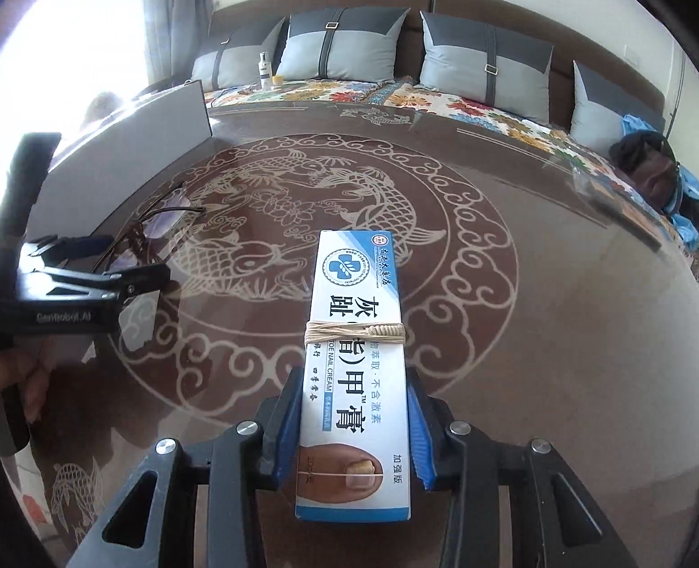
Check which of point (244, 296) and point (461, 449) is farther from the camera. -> point (244, 296)
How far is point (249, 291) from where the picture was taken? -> approx. 160 mm
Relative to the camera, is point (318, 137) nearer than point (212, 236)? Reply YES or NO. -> NO
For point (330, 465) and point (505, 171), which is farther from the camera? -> point (505, 171)
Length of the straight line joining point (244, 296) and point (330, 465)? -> approx. 111 mm
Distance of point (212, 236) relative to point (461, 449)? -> approx. 207 mm
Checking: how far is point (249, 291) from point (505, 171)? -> approx. 305 mm
